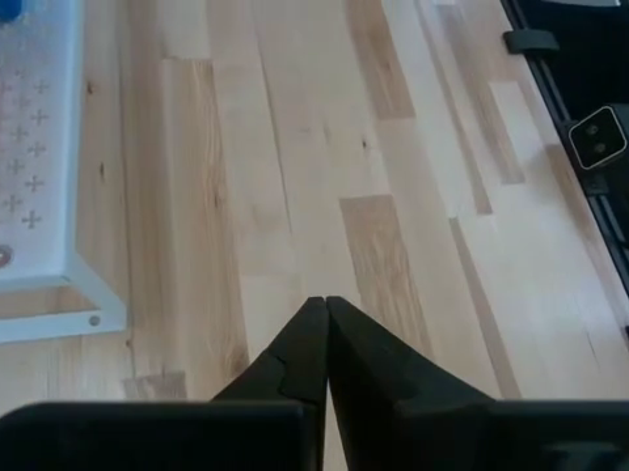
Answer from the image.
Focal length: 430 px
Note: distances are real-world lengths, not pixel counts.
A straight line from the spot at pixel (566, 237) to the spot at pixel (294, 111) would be 26.2 centimetres long.
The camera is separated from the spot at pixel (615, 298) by 36.8 centimetres.
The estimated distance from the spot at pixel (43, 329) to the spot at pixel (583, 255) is 42.7 centimetres.
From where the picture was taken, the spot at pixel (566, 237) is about 38.0 centimetres away.
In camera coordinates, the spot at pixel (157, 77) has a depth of 35.5 centimetres.
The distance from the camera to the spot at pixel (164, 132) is 33.8 centimetres.
